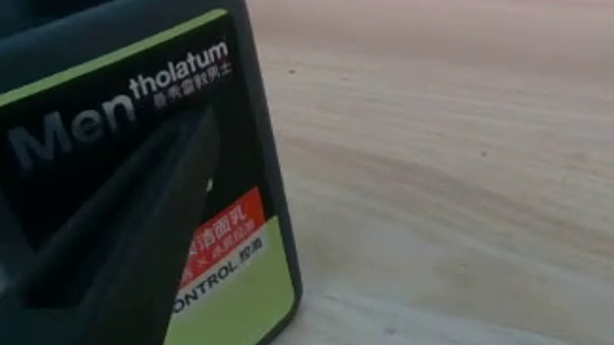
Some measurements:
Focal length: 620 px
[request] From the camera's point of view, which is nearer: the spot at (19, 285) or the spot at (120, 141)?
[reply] the spot at (19, 285)
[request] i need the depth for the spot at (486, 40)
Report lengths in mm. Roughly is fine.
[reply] ~314 millimeters
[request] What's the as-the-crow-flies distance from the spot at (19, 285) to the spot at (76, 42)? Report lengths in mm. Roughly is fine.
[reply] ~45 millimeters
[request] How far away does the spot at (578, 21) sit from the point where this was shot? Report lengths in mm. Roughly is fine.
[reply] ~317 millimeters
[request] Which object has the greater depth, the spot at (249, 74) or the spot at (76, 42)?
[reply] the spot at (249, 74)
